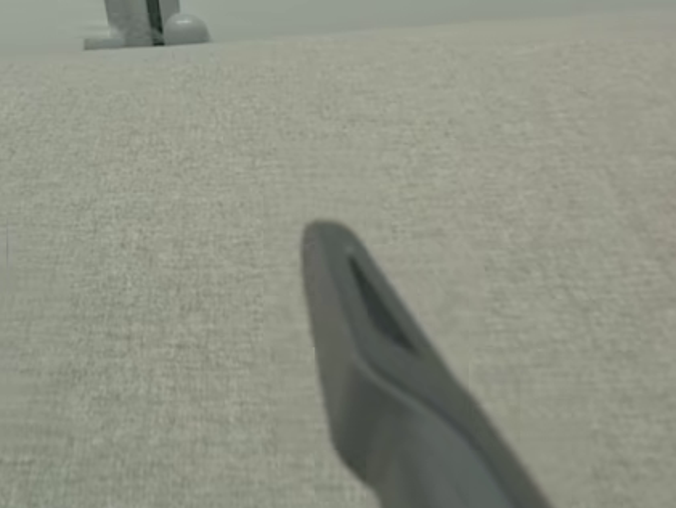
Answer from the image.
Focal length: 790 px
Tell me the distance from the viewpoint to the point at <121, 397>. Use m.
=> 0.200 m
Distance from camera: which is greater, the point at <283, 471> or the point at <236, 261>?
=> The point at <236, 261>
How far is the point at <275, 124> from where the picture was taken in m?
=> 0.305 m
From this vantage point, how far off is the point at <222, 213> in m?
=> 0.259 m
